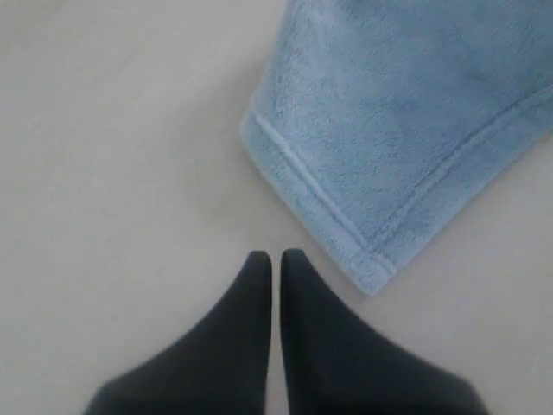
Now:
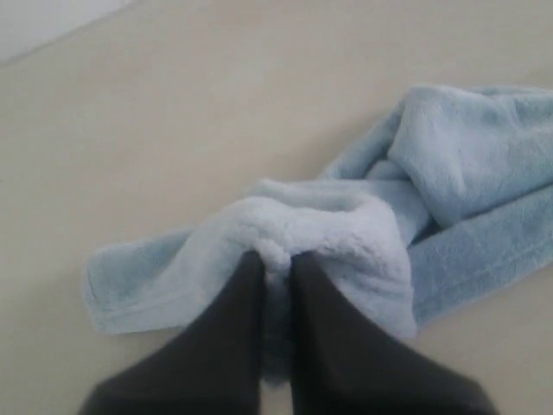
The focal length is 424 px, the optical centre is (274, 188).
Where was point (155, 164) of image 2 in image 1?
out of view
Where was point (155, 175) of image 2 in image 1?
out of view
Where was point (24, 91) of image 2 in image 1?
out of view
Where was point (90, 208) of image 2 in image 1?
out of view
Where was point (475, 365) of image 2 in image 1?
out of view
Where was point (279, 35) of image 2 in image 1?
out of view
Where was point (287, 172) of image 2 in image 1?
out of view
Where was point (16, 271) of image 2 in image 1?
out of view
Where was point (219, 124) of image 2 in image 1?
out of view
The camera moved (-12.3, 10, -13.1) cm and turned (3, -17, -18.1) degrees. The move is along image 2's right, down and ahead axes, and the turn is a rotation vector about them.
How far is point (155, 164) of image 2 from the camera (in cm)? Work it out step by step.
Match in image 1: out of view, so can't triangulate
Depth by eye ~ 42.2 cm
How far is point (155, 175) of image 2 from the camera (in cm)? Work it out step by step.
Match in image 1: out of view, so can't triangulate
Depth by eye ~ 41.7 cm
